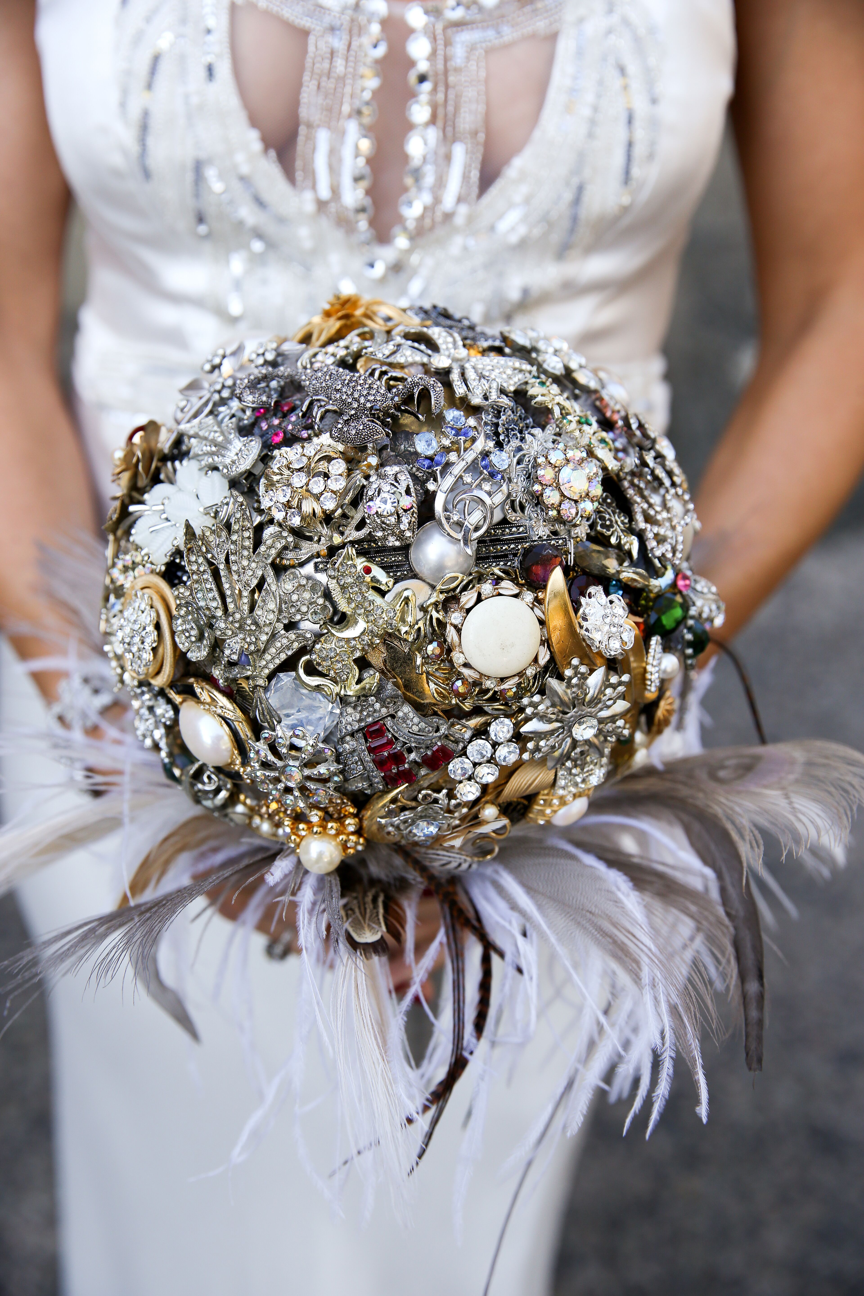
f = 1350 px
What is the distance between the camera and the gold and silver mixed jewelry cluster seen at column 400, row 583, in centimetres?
It's 48.4 centimetres away.
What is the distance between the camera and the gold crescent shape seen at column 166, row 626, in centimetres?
It's 51.2 centimetres away.
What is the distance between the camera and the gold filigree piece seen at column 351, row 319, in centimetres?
It's 54.5 centimetres away.
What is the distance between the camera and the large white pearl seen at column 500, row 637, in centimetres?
It's 47.9 centimetres away.
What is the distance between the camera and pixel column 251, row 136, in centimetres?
It's 70.4 centimetres away.
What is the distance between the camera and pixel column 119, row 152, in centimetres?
It's 71.2 centimetres away.
